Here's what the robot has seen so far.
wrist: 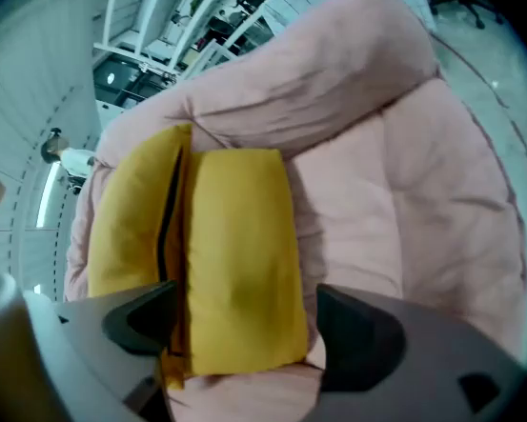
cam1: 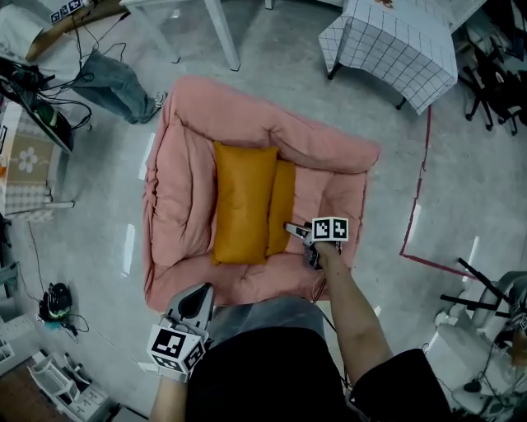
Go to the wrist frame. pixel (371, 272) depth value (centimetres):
17.7
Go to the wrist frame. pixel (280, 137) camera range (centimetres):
23.4
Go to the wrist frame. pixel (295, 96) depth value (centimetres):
17.3
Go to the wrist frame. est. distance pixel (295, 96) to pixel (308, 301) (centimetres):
31.9
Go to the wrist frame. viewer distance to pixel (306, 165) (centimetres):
26.1
